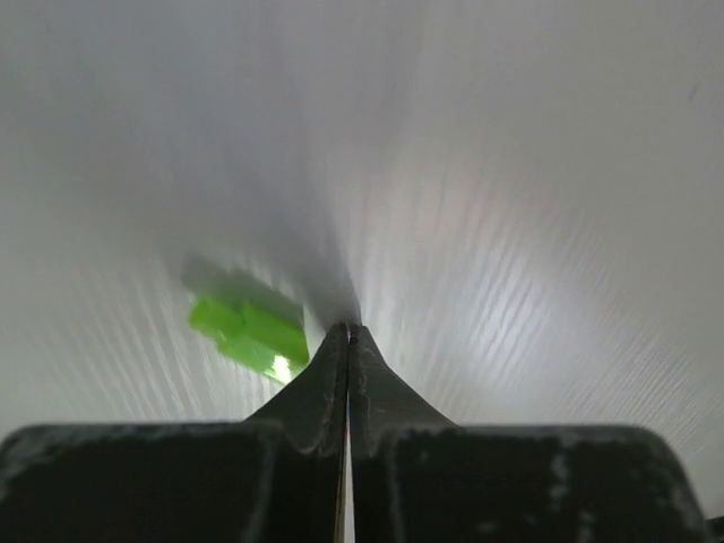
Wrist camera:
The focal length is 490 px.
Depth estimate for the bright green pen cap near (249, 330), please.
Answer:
Depth: 12.9 centimetres.
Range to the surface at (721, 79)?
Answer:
Roughly 11.5 centimetres from the viewpoint.
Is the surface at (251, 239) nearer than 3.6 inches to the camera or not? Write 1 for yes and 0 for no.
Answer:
0
